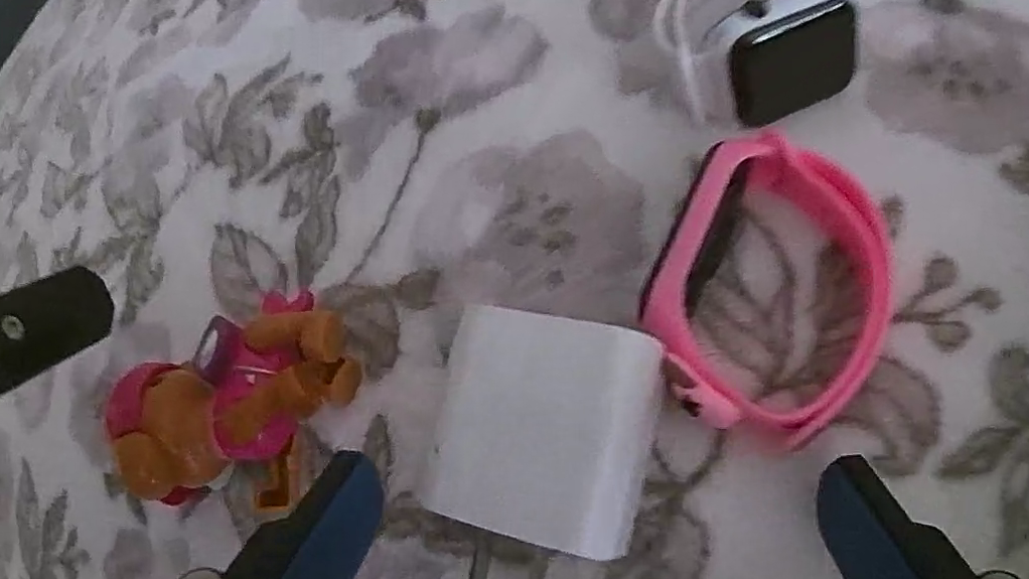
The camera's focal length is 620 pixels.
Q: In pixel coordinates with the origin at the top-left and y increasing downward, which has the larger y value: the white smartwatch or the pink watch?
A: the pink watch
Q: Measuring x from the photo's centre, increasing to the right, is the pink watch's horizontal error positive or negative?
A: positive
Q: If the photo were rotated 90 degrees clockwise, would the white plug charger appear above or below the pink watch?
A: above
Q: If a box is put right beside the white plug charger on its left-hand side in the picture, is it horizontally closer to the white smartwatch than the white plug charger is?
A: no
